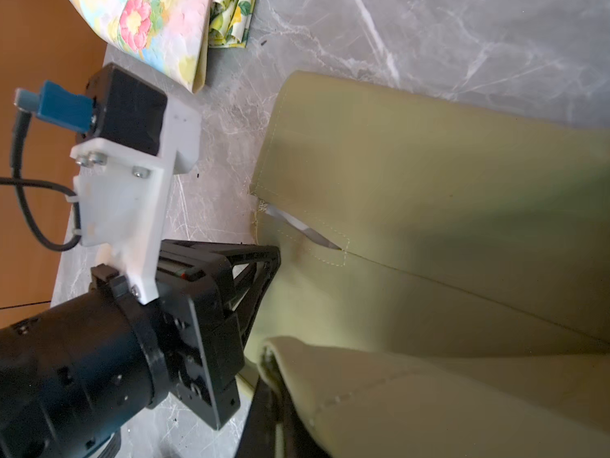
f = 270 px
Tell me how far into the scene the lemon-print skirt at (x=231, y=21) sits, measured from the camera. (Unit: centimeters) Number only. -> 23
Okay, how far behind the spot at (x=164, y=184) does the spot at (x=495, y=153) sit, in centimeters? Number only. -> 4
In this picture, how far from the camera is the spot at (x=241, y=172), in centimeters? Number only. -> 23
